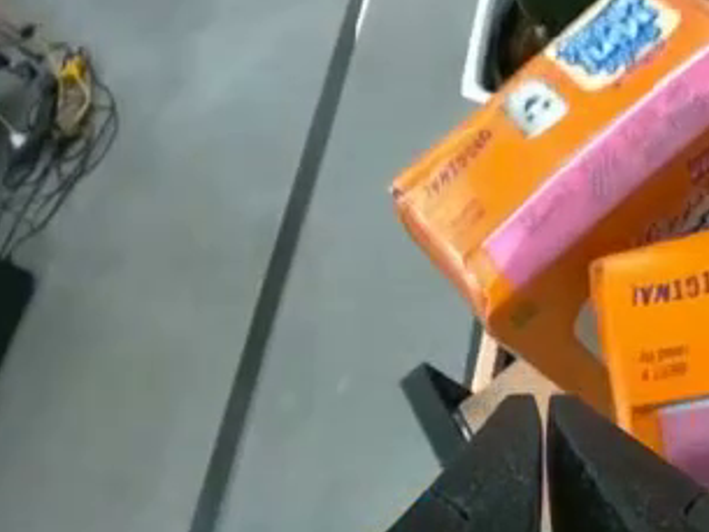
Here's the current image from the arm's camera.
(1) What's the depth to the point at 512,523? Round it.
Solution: about 0.07 metres
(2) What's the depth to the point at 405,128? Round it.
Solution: about 1.81 metres
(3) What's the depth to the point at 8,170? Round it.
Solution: about 2.85 metres
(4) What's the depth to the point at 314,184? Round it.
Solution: about 1.90 metres
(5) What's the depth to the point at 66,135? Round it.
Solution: about 2.71 metres
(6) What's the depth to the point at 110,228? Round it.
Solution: about 2.34 metres
